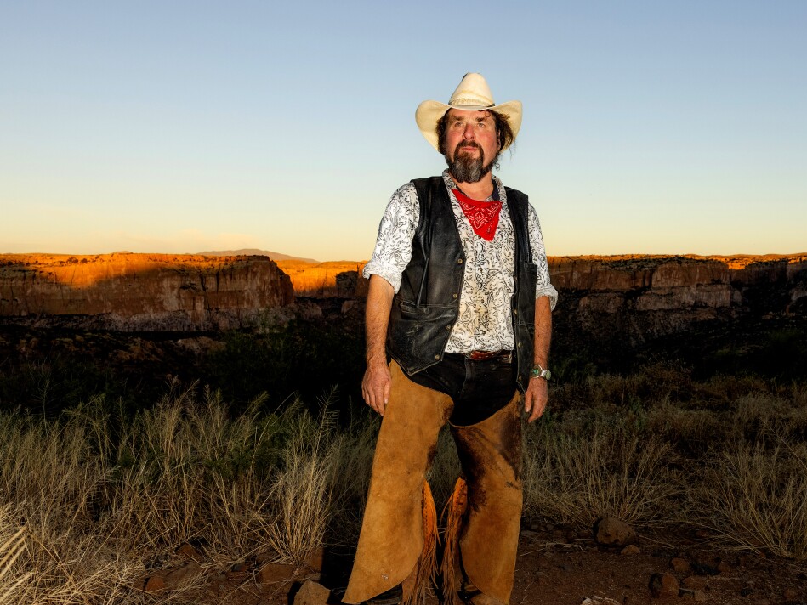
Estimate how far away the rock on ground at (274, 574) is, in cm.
346.9
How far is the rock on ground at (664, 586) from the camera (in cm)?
331.8
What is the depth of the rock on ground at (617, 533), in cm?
400.0
